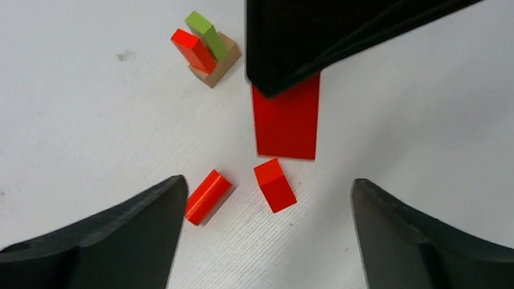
**Question:** If the camera image were flipped horizontally, on which side of the small red wooden block at (277, 189) would the rectangular block at (197, 23) appear, right or left?
**Answer:** right

**Question:** With the camera looking straight north, which compass direction, west or east, leads from the small red wooden block at (277, 189) toward the rectangular block at (197, 23)?
**Answer:** west

